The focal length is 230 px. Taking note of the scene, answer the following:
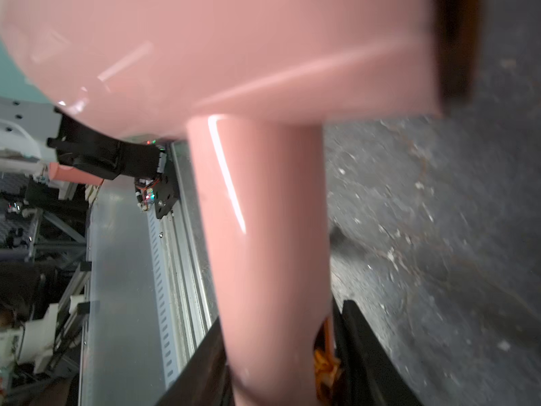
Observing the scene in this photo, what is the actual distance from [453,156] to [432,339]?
103 millimetres

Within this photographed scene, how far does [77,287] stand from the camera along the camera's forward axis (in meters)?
0.73

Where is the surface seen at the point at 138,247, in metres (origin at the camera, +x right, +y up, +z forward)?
(-0.260, -0.081, 0.469)

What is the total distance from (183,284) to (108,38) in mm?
337

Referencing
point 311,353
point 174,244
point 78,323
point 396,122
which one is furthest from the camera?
point 78,323

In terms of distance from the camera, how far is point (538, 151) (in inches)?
4.27

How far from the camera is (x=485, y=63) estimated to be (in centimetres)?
12.8

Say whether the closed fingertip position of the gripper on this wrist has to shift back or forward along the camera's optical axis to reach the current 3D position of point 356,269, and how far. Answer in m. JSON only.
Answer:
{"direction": "forward", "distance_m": 0.070}

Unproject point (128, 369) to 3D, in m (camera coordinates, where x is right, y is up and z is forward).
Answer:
(-0.241, -0.266, 0.412)

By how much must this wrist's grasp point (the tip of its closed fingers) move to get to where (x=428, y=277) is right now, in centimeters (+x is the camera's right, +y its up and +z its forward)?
(9.1, 0.6, 3.8)

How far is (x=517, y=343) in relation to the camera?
0.11m

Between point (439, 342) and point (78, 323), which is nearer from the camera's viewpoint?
point (439, 342)

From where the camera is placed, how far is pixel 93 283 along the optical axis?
2.177ft

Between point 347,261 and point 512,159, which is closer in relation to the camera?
point 512,159

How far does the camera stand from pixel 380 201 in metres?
0.16

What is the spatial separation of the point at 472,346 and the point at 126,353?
1.675 ft

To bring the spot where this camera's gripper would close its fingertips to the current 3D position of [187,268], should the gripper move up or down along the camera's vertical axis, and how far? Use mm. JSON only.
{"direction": "down", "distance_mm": 37}

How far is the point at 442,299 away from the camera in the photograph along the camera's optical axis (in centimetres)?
12.9

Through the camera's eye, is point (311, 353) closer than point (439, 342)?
Yes

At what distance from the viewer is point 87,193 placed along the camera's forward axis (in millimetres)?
862

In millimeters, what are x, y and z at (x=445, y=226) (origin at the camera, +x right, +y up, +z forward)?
(107, -13, 132)

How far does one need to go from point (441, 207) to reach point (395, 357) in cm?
9.2

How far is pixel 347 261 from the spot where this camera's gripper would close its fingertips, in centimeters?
9.2

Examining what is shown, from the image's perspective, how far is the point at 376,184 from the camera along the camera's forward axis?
16.4 centimetres

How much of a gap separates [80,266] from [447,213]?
871mm

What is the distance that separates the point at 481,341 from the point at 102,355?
65.8 cm

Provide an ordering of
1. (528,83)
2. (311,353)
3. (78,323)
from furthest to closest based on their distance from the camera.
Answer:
(78,323), (528,83), (311,353)
